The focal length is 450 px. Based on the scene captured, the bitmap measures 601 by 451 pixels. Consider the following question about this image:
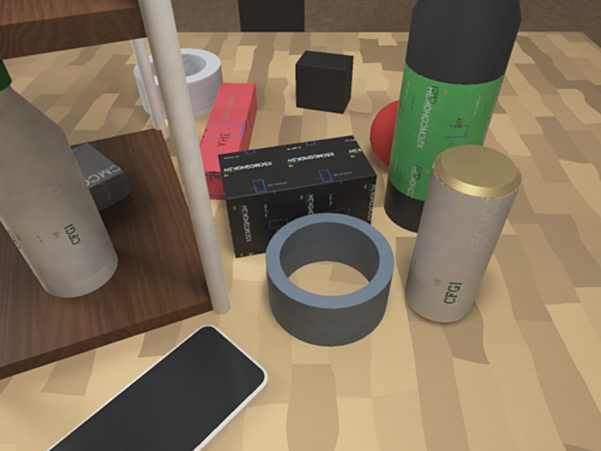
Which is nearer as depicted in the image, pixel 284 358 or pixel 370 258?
pixel 284 358

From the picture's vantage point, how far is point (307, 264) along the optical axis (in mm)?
400

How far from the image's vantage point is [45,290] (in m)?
0.37

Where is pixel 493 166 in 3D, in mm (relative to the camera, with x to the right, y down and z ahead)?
(119, -36, 279)

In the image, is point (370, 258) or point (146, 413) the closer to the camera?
point (146, 413)

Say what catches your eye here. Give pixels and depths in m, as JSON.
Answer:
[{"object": "can", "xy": [459, 229], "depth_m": 0.285}, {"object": "box", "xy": [293, 187], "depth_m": 0.368}, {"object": "block", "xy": [324, 81], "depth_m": 0.568}]

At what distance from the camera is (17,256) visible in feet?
1.29

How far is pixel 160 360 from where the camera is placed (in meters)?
0.33

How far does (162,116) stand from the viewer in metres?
0.54

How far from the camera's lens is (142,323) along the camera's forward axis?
344 millimetres

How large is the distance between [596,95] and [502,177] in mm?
475

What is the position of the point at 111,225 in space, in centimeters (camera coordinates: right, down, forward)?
(-17.6, 0.0, 42.0)

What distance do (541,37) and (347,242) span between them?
0.63m

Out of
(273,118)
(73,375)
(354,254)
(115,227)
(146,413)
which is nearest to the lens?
(146,413)

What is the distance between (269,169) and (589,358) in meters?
0.28

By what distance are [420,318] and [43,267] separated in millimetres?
290

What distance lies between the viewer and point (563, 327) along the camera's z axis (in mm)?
350

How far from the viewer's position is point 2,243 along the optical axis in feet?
1.33
